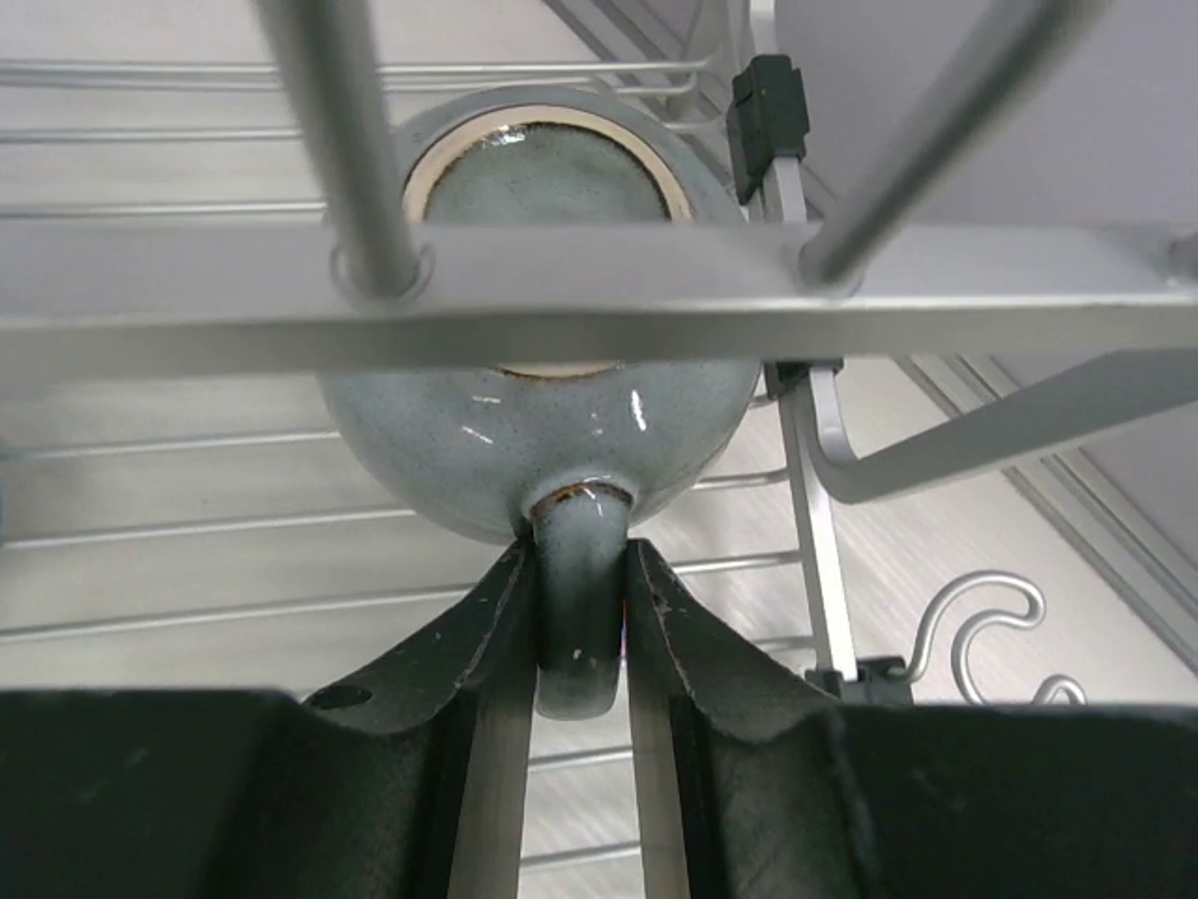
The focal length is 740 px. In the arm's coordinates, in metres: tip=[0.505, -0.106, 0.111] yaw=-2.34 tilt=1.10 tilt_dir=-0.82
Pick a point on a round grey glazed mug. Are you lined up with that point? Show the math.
Round grey glazed mug: pixel (543, 422)
Spot straight below the gripper: (580, 555)
Offset right in the image ~ -0.009 m
Offset up in the image ~ 0.019 m
Image right, in the arm's axes = (cos(yaw), sin(yaw)) = (cos(-2.34), sin(-2.34)) = (-0.696, -0.718)
Image up, in the arm's axes = (-sin(yaw), cos(yaw)) = (0.718, -0.696)
Move = offset right * image right + offset up * image up = -0.009 * (-0.696, -0.718) + 0.019 * (0.718, -0.696) = (0.020, -0.007) m
Target = tip + move = (0.505, -0.106) + (0.020, -0.007) = (0.525, -0.113) m
Distance to move = sqrt(0.020**2 + (-0.007)**2) = 0.021 m
Lined up (within 0.02 m)? 0.021 >= 0.02, so no
